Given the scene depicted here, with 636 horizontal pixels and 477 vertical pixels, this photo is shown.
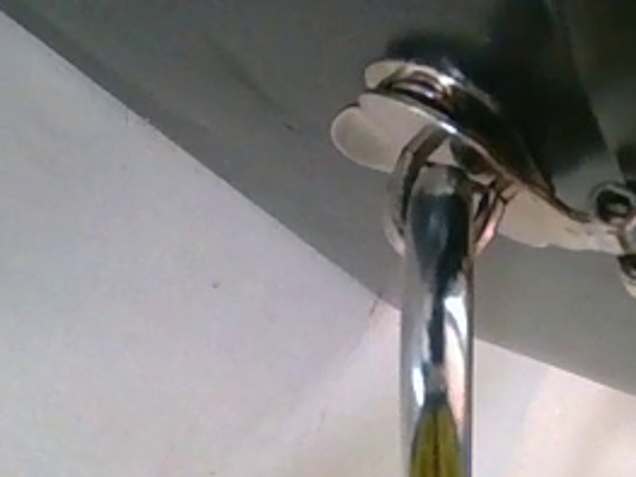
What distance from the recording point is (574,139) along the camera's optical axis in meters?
0.067

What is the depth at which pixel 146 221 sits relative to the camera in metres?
0.134

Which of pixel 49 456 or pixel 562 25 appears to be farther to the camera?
pixel 49 456

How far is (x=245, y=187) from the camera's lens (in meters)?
0.136

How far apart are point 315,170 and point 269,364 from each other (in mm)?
66

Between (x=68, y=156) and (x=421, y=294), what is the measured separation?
0.212 feet

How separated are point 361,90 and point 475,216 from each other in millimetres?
15

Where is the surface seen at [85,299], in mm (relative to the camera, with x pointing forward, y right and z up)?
(129, -30, -8)

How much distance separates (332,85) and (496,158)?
18 millimetres

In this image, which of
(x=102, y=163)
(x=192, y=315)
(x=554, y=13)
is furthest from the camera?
(x=192, y=315)

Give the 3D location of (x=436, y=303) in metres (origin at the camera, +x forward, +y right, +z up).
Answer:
(0.068, 0.009, -0.005)

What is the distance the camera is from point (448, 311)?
68 millimetres

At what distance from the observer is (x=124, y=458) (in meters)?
0.145

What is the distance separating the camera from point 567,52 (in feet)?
0.185

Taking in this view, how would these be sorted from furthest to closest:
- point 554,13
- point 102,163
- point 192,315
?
point 192,315 > point 102,163 > point 554,13

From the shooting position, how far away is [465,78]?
0.067 meters

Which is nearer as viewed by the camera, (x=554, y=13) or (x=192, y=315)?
(x=554, y=13)

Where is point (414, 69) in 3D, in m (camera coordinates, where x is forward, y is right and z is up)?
(0.068, 0.007, 0.012)

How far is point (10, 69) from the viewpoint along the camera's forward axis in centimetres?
10.9

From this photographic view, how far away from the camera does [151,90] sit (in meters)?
0.111

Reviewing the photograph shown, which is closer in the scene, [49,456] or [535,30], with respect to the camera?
[535,30]

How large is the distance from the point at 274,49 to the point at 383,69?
12 mm
